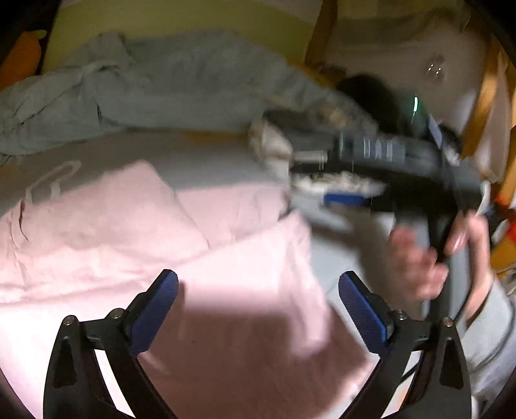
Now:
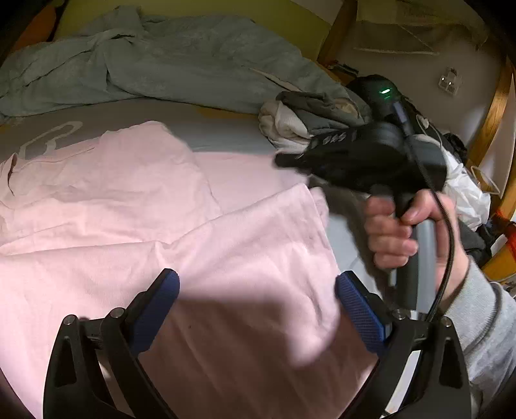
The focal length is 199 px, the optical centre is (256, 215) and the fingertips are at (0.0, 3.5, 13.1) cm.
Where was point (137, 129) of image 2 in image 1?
[130, 170]
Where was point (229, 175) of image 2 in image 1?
[215, 211]
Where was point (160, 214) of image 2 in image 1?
[159, 253]
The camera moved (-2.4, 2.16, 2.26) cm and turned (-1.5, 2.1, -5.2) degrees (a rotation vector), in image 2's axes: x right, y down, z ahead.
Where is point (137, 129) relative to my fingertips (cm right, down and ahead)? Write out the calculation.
Match in image 1: (130, 170)
Lens distortion: too large to triangulate
Depth by eye ≈ 17.2 cm
Right of the camera ≈ -12.9 cm
Down from the camera ≈ -9.3 cm
Offset = (right, down, depth) - fingertips = (-12.9, -9.3, 17.2) - (0.0, 3.5, 13.1) = (-12.9, -12.8, 4.1) cm
Between the fingers? no
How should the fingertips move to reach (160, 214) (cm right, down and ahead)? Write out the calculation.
Match in image 1: (159, 253)
Lens distortion: too large to triangulate
Depth by eye ≈ 13.4 cm
Right of the camera ≈ -7.0 cm
Down from the camera ≈ 0.0 cm
Offset = (right, down, depth) - fingertips = (-7.0, 0.0, 13.4) - (0.0, 3.5, 13.1) = (-7.0, -3.5, 0.3) cm
Between the fingers? no
